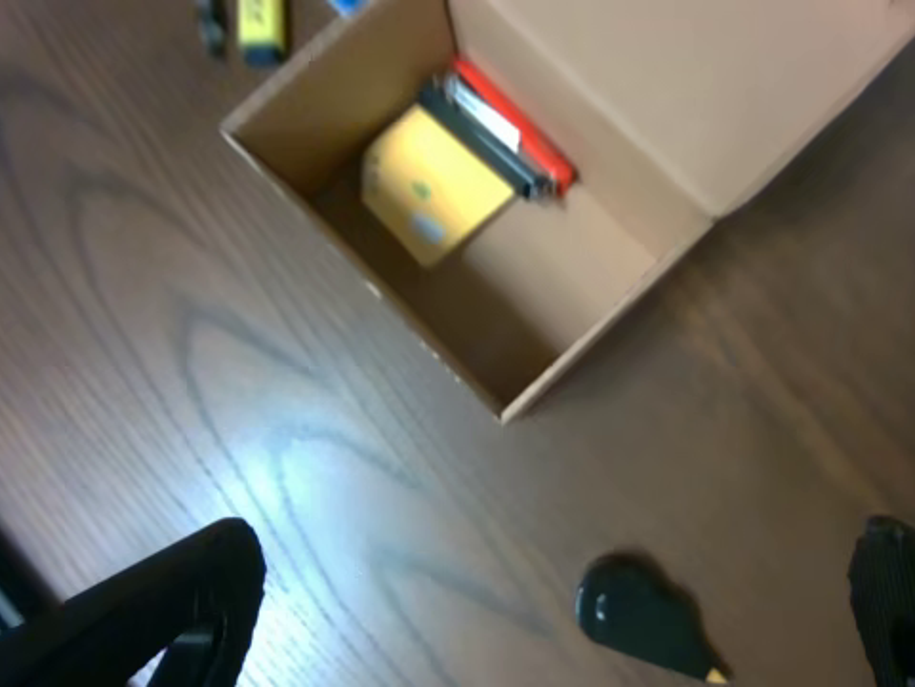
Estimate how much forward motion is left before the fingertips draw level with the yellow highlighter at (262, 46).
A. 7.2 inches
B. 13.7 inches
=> B
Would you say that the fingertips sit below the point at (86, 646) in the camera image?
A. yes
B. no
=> B
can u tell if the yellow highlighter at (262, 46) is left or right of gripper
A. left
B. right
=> A
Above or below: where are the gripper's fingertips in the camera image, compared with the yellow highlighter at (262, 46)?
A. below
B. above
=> A
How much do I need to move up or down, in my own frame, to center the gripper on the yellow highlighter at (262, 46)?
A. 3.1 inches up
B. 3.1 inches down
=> A
